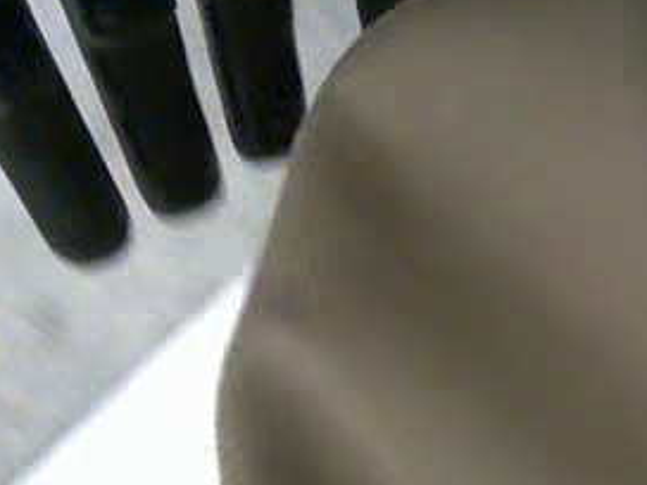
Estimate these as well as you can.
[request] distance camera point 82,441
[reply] 63.5 centimetres
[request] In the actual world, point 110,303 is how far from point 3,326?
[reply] 8.2 centimetres
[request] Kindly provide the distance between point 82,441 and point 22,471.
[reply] 4.9 centimetres
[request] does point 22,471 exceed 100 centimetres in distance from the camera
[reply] no
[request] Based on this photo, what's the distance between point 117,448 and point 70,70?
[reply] 30.3 centimetres
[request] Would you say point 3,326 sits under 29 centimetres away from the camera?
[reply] no
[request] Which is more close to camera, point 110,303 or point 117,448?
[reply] point 117,448
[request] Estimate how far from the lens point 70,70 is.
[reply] 72.6 centimetres
